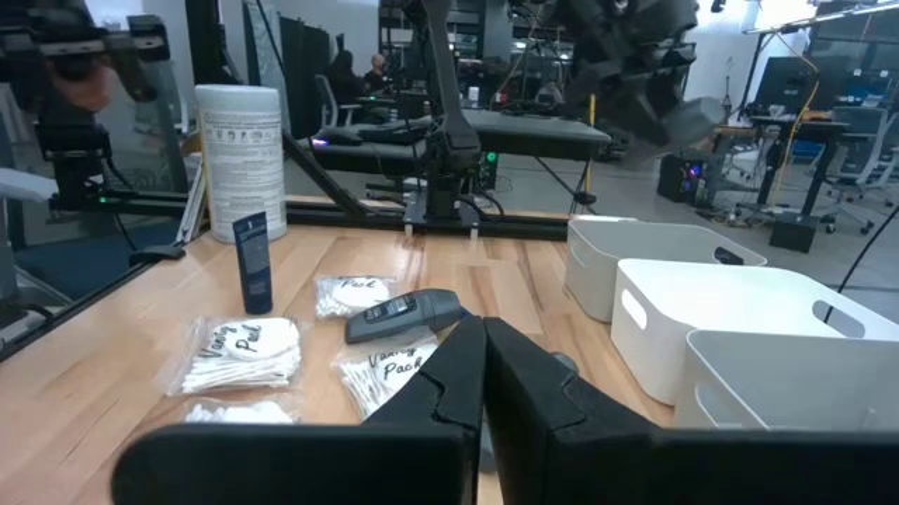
- the white packet at [379, 364] distance along gripper axis: 21.6 centimetres
- L/R of the white packet at [379, 364] w.r.t. gripper: left
- the white packet at [379, 364] vertical misalignment, end effector frame: 15.5 centimetres down
